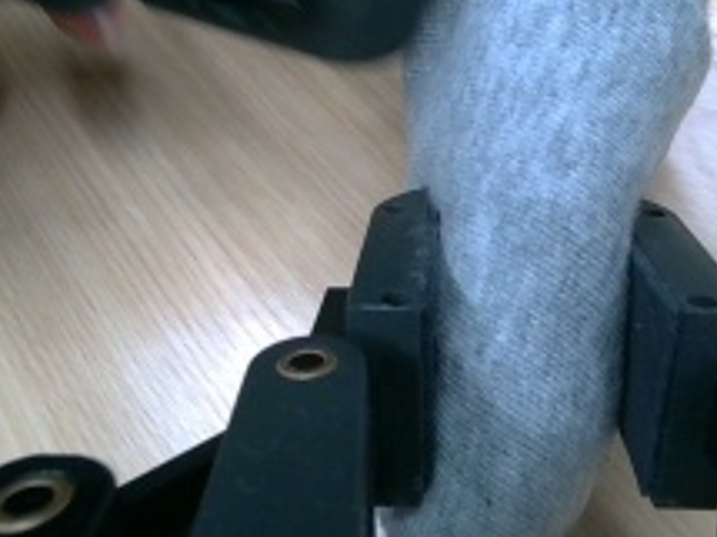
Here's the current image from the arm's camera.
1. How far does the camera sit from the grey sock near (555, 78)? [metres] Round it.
0.07
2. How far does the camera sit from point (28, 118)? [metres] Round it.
0.18
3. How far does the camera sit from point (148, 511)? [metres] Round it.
0.06
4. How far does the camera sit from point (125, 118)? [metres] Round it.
0.17
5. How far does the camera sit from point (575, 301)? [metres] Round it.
0.07
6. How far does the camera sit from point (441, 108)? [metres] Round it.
0.08
